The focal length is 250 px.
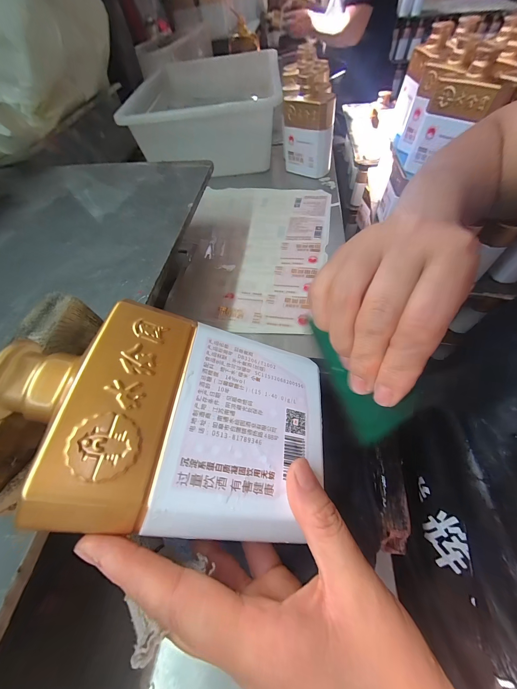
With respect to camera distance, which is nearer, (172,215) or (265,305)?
(172,215)

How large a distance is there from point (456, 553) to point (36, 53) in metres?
1.022

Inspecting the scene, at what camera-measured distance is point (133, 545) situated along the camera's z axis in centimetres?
10.5

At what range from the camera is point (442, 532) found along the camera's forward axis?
211 mm

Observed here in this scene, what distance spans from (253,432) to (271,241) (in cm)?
43.8

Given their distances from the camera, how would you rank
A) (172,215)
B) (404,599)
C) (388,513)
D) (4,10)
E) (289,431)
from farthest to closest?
(4,10) > (172,215) > (404,599) > (388,513) > (289,431)

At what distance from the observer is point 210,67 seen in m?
0.844

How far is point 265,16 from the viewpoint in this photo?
1.496 metres

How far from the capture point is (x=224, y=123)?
56.0 centimetres

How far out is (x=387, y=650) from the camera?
0.095 metres

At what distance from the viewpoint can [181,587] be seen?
0.323ft

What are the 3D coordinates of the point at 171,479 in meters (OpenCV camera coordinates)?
(-0.039, 0.060, 0.112)

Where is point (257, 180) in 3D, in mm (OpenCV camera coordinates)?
(-3, -449, 683)

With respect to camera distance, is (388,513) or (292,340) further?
(292,340)

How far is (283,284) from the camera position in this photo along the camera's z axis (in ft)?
1.401

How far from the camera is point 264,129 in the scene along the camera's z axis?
0.569 metres

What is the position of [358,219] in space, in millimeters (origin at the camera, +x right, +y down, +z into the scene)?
(434, -543, 1084)

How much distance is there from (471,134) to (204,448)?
13.94 inches

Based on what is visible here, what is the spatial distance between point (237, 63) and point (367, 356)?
118.8 cm

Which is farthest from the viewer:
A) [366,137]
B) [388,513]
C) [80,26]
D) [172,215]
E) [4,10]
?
[366,137]

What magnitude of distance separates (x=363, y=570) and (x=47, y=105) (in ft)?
2.946

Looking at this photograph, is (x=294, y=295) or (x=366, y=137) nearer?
(x=294, y=295)

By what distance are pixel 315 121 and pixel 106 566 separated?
72.1 centimetres
